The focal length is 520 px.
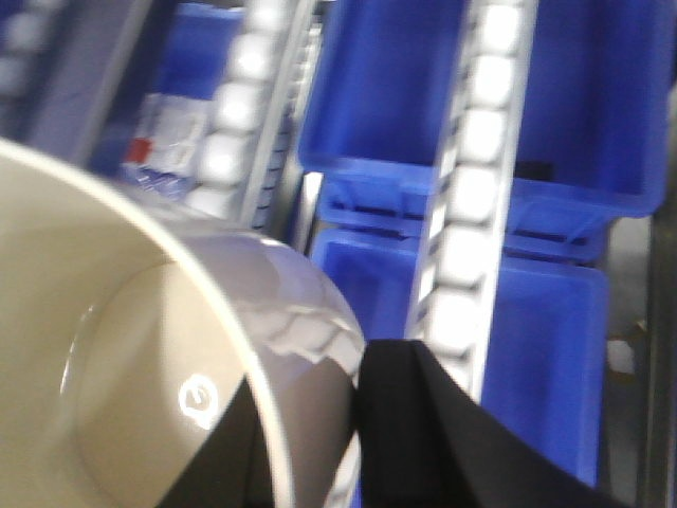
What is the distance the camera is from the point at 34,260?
13.4cm

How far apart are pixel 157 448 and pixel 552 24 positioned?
78.7cm

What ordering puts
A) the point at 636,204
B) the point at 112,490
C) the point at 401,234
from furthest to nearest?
the point at 401,234, the point at 636,204, the point at 112,490

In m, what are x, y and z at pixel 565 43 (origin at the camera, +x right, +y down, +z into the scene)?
(0.317, -0.269, 0.735)

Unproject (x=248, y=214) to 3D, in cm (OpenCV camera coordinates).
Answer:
(-5.4, -1.3, 31.3)

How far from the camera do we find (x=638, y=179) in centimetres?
49.7

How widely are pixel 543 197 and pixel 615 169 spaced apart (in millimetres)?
117

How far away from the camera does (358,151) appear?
708mm

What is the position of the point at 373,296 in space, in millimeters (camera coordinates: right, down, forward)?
(51, 86, 748)

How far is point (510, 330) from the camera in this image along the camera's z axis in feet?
2.419

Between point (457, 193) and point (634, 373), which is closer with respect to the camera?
point (457, 193)

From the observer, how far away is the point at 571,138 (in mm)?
670

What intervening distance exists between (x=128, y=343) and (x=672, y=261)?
85.7cm

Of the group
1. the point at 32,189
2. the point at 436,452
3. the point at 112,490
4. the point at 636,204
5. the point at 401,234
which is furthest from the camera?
the point at 401,234

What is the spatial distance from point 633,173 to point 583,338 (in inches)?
7.70

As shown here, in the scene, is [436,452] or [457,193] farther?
[457,193]

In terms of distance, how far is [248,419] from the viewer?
0.082 m

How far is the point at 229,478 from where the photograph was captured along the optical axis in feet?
0.234

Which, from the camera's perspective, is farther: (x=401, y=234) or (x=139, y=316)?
(x=401, y=234)

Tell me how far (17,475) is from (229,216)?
183mm

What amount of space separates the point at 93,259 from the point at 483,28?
0.925 ft

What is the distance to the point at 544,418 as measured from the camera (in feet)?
2.249

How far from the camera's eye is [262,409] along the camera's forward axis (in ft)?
0.251
